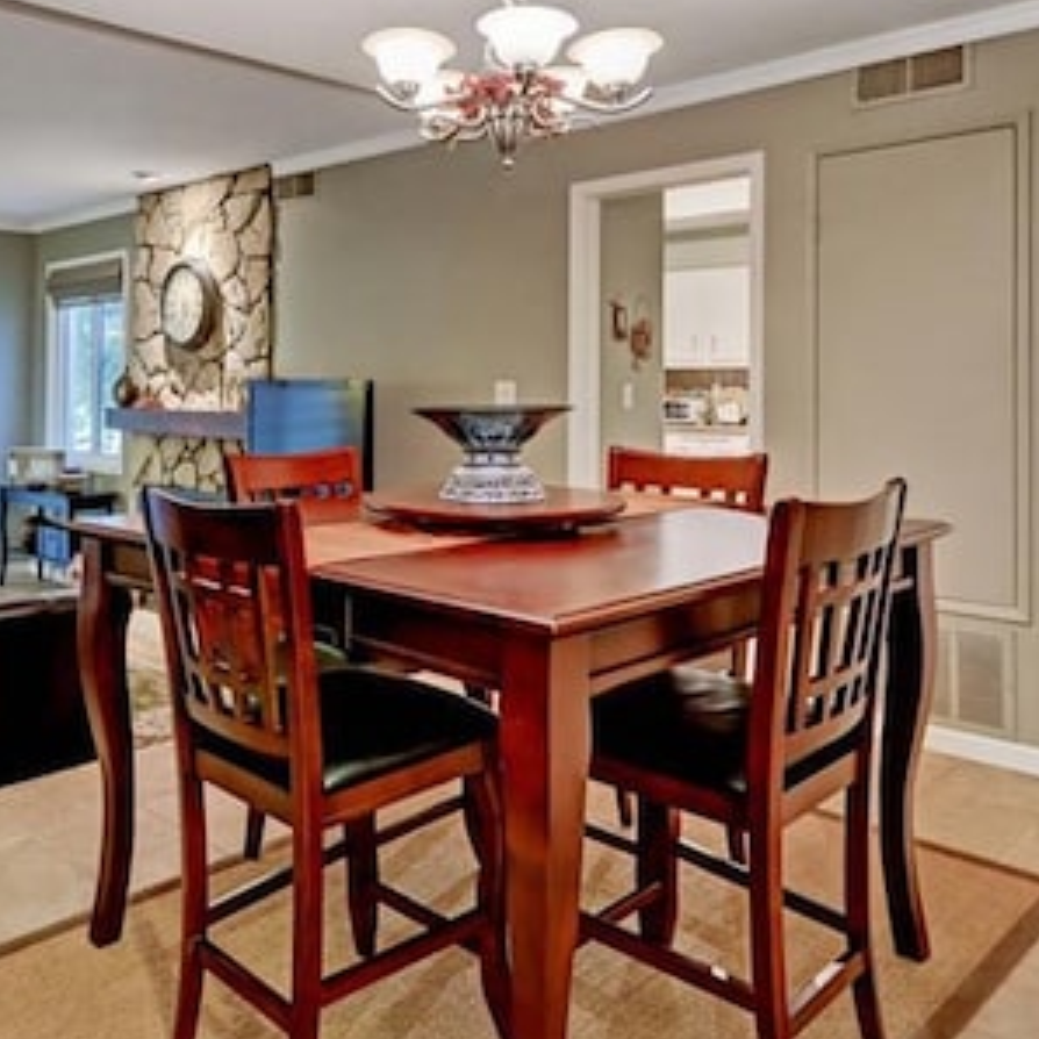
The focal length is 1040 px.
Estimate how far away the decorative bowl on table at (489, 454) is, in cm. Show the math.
Edge pixels: (412, 412), (567, 412)
Actual span ~ 35.1 cm
Span in the image = 567 - 412 = 155 px
Depth = focal length * actual span / span in the image = 1040 * 35.1 / 155 = 235.5 cm
